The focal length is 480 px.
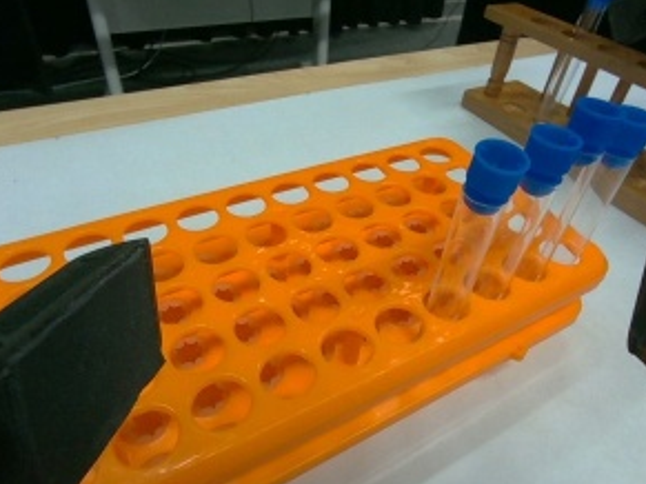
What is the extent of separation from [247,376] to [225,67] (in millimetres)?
1968

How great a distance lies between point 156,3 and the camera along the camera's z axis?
1540mm

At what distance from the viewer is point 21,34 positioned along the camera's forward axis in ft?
4.492

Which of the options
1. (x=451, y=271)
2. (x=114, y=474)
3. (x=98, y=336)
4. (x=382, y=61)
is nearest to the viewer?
(x=98, y=336)

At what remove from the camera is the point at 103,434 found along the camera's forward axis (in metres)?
0.074

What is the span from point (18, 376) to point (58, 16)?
7.003 ft

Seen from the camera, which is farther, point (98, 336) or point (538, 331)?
point (538, 331)

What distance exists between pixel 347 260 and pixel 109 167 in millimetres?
198

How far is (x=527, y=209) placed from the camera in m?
0.162

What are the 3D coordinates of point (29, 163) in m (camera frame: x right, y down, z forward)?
(-0.191, -0.052, 0.324)

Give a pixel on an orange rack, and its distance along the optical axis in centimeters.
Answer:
(300, 307), 18.4 centimeters

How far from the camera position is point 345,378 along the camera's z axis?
15.8 centimetres

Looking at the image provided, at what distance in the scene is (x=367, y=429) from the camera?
17.6 cm

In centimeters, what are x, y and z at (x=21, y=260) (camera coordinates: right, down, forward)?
(-11.8, 0.7, 19.4)

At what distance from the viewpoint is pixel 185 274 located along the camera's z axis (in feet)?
0.622

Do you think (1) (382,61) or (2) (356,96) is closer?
(2) (356,96)

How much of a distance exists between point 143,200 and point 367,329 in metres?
0.188

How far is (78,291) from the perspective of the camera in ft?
0.232
